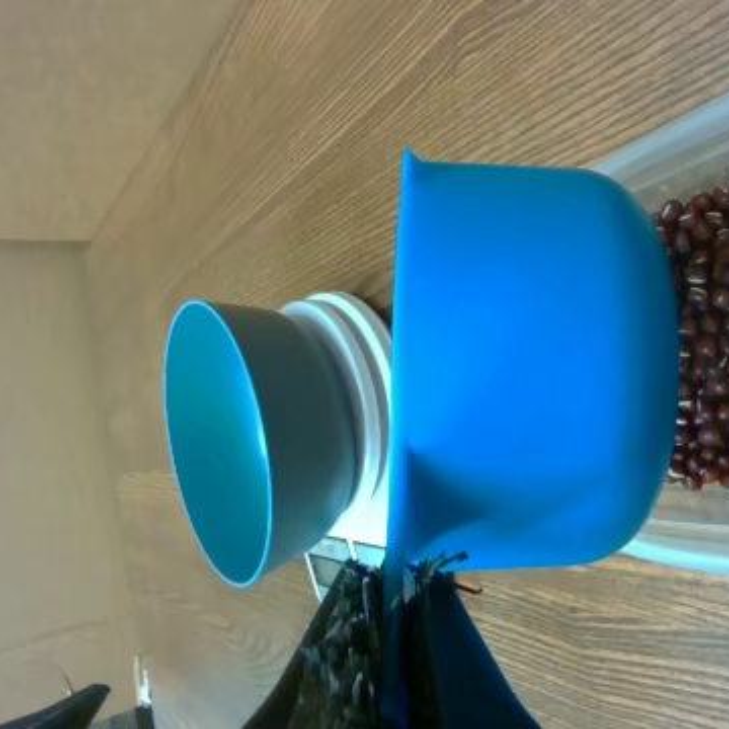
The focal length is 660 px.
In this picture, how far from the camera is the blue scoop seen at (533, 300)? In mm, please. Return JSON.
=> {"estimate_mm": 96}
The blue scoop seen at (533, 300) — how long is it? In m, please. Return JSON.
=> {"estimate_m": 0.065}
